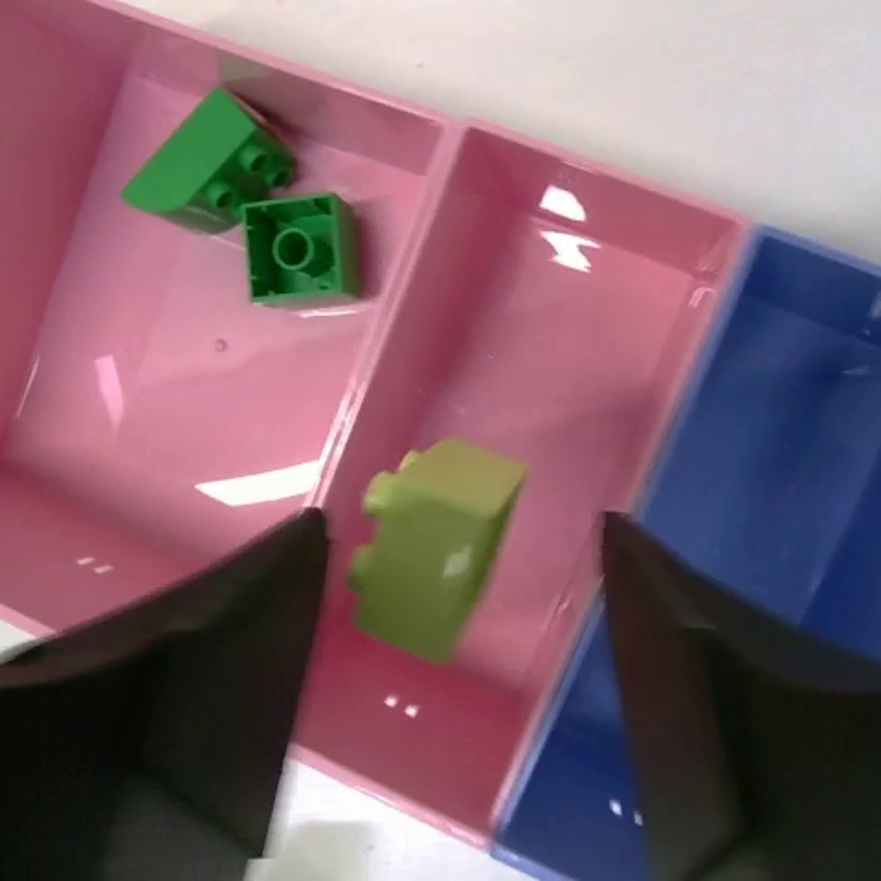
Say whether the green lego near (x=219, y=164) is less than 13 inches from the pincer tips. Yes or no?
Yes.
